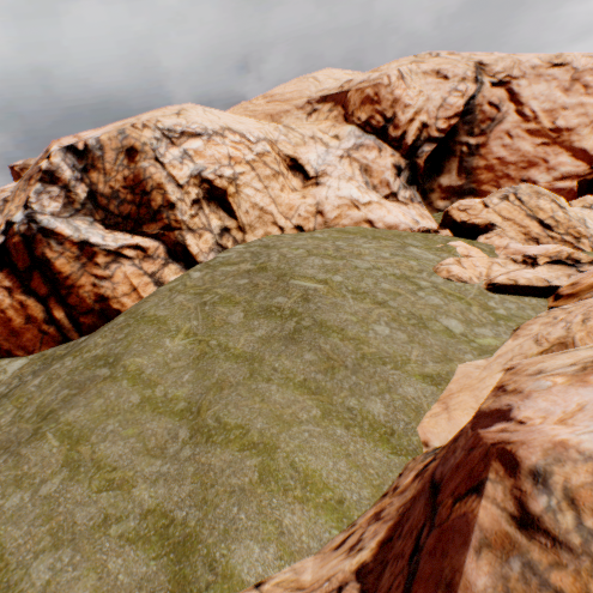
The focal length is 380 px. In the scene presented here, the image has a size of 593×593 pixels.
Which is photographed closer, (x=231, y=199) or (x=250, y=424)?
(x=250, y=424)

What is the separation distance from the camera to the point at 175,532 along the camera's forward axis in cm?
950

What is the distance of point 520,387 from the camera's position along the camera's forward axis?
599 centimetres

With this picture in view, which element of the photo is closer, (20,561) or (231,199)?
(20,561)

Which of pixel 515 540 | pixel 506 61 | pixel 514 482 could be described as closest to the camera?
pixel 515 540

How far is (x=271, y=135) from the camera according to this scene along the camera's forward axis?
32.2 meters

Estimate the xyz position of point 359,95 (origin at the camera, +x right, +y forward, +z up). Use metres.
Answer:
(6.07, 36.47, 19.64)

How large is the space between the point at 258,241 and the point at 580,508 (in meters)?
25.6

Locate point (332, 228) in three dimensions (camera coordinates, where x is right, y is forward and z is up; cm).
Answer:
(282, 3110, 565)

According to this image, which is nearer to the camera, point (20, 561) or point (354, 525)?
point (354, 525)

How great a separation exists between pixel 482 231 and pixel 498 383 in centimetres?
2316

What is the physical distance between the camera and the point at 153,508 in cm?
1027

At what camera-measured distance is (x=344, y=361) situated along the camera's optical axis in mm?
14665

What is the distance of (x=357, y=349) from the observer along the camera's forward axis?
49.9ft

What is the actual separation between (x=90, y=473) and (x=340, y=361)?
9006mm

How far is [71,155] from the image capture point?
25745 millimetres

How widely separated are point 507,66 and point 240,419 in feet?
139

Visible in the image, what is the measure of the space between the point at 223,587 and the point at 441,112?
39.5m

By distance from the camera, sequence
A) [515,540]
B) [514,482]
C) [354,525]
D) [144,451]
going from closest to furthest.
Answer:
[515,540]
[514,482]
[354,525]
[144,451]

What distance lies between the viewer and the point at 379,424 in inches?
492

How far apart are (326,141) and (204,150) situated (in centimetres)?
1371

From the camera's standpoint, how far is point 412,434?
40.1 ft

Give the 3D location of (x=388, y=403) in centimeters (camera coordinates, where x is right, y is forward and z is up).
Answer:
(296, 1308, -343)
